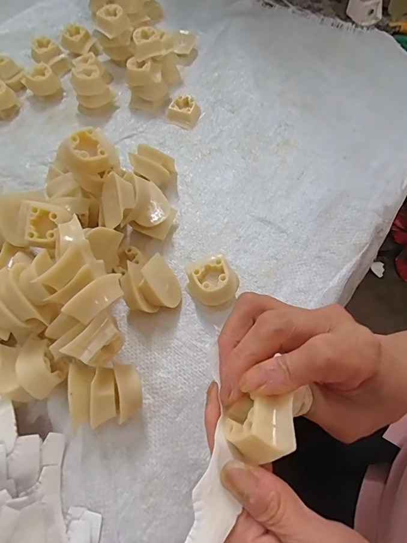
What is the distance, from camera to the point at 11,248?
1.015 feet

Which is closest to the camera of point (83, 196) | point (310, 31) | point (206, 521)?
point (206, 521)

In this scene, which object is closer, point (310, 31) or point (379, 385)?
point (379, 385)

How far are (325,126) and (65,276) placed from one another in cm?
35.9

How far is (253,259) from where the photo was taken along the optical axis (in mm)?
347

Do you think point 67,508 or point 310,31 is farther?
point 310,31

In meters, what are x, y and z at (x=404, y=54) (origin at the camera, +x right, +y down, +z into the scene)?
(0.274, -0.296, 0.474)

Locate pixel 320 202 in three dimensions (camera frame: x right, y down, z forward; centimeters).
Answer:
(12.6, -7.4, 37.4)

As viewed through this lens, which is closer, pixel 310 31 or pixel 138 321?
pixel 138 321

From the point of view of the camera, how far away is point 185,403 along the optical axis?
0.283m

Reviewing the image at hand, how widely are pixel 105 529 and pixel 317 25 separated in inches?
26.05

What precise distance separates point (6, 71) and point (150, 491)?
52.8 centimetres

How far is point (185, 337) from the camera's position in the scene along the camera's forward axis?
0.312 m

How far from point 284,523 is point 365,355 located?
3.20 inches

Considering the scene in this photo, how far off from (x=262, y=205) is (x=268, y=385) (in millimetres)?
251

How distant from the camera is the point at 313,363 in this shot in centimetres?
15.2

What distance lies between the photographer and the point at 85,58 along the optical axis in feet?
1.510

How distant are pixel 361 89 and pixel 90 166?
35.9 cm

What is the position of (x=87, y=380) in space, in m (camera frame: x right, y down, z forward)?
(-0.085, 0.080, 0.254)

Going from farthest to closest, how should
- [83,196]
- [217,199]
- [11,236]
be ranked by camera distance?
[217,199] > [83,196] > [11,236]

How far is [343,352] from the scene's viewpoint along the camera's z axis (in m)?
0.154

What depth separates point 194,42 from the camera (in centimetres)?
51.1

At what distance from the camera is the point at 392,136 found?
0.420m
